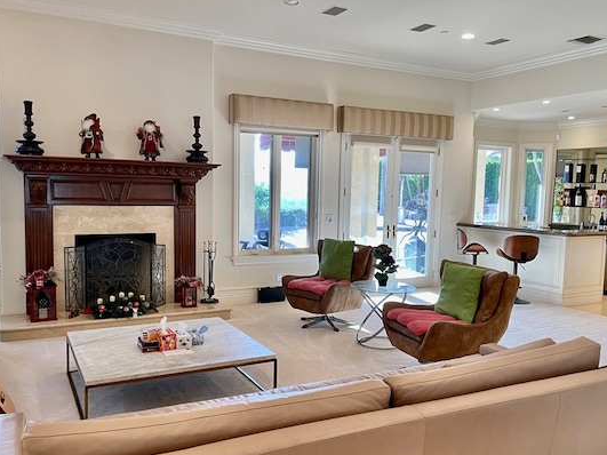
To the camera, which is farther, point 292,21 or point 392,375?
point 292,21

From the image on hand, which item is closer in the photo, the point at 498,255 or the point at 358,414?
the point at 358,414

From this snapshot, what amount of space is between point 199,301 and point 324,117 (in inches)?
110

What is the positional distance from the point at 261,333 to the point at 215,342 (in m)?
1.58

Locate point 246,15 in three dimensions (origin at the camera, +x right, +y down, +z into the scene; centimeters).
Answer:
(-58, -216, 556)

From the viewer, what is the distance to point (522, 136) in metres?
9.52

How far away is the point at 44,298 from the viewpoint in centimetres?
514

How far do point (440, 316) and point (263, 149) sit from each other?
348 cm

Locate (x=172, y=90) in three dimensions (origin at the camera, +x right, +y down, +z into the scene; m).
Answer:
(-1.45, -1.51, 5.99)

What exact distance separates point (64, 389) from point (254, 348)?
1.39 m

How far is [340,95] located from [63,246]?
3.89 meters

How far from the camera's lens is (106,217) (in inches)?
223

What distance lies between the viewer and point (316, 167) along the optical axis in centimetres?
710

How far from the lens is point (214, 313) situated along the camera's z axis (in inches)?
227

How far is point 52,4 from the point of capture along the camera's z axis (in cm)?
531

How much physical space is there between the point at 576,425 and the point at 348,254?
3.52m

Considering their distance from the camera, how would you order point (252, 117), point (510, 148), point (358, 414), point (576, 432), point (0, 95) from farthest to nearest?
point (510, 148), point (252, 117), point (0, 95), point (576, 432), point (358, 414)

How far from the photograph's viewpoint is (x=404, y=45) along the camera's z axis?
6584 mm

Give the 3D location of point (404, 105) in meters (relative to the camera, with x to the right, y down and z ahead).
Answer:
(1.42, -1.71, 7.63)

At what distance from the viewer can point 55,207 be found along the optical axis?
5421 millimetres

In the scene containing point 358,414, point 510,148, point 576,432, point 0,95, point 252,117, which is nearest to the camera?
point 358,414

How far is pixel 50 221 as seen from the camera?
17.7 feet

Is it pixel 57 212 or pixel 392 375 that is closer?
pixel 392 375
